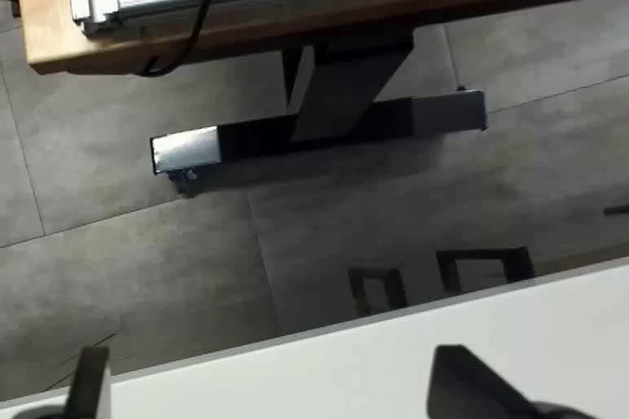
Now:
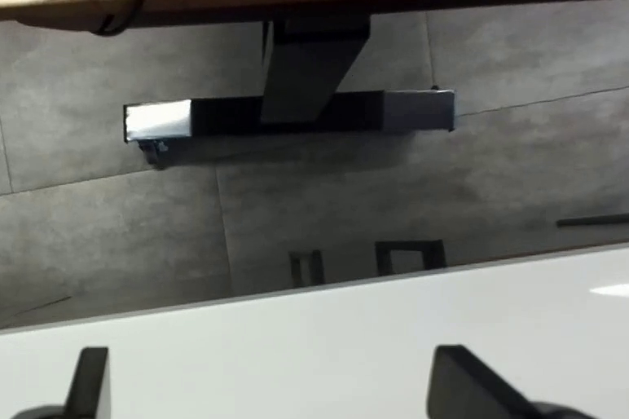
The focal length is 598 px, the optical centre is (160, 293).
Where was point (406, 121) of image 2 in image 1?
[438, 125]
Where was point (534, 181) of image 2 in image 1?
[573, 171]
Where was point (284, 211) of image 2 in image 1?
[320, 226]
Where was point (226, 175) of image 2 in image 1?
[257, 197]
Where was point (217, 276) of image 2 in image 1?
[258, 298]
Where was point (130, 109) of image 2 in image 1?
[156, 141]
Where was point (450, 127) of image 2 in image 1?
[483, 126]
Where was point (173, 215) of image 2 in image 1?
[208, 241]
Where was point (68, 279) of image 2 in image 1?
[107, 315]
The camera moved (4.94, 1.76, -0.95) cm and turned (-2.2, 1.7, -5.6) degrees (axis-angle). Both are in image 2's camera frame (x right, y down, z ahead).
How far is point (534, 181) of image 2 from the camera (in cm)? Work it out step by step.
Match in image 1: (573, 171)
Lens distortion: small
With the camera's turn undone = (573, 171) rotated by (2.2, -1.7, 5.6) degrees = (561, 189)
Parallax in x = 561 - 534 = 27 px
Pixels from centre = 561 - 160 = 401 px
Depth = (focal length * move right - pixels from centre * move ahead) / parallax = (598 * 4.94 - 401 * (-0.95)) / 27 = (2954.12 - (-380.95)) / 27 = 3335.07 / 27 = 123.5 cm
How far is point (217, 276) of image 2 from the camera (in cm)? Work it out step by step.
Match in image 1: (258, 298)
Lens distortion: small
With the camera's turn undone = (258, 298) rotated by (2.2, -1.7, 5.6) degrees = (240, 284)
Parallax in x = 240 - 217 = 23 px
Pixels from centre = 240 - 160 = 80 px
Depth = (focal length * move right - pixels from centre * move ahead) / parallax = (598 * 4.94 - 80 * (-0.95)) / 23 = (2954.12 - (-76)) / 23 = 3030.12 / 23 = 131.7 cm
